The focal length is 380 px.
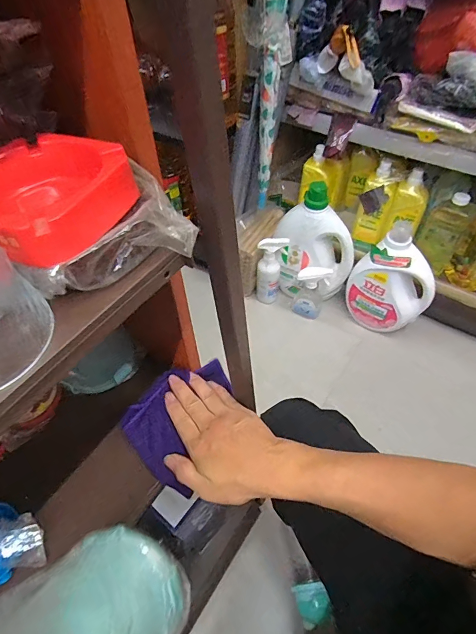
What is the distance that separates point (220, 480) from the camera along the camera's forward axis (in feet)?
1.276

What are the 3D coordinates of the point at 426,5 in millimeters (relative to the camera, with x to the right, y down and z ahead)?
(371, -614, 747)

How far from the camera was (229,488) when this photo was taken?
15.21 inches

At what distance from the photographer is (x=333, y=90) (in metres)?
0.932

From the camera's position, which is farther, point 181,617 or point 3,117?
point 181,617

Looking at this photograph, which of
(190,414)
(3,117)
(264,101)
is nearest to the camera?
(3,117)

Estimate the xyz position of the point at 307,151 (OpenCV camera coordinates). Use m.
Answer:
(0.220, -0.523, 1.195)

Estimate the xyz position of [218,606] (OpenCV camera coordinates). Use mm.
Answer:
(-39, 569, 742)

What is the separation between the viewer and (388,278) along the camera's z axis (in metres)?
1.014

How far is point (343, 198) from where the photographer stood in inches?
47.31

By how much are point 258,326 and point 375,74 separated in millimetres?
689

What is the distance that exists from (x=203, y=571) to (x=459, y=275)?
1.002 metres

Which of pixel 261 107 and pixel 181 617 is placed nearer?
pixel 181 617

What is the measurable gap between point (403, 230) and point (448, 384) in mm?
500

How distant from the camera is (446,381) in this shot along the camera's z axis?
1133mm

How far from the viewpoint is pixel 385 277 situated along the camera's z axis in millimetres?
1013

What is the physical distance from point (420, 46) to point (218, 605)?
1.209 meters

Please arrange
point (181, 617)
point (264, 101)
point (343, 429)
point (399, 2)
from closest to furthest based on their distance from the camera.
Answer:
point (181, 617), point (343, 429), point (399, 2), point (264, 101)

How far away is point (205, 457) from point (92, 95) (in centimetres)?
34.0

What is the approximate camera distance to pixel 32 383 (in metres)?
0.217

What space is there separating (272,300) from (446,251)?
1.705 ft

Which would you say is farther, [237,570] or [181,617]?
[237,570]

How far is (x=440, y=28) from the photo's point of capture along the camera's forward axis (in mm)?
759
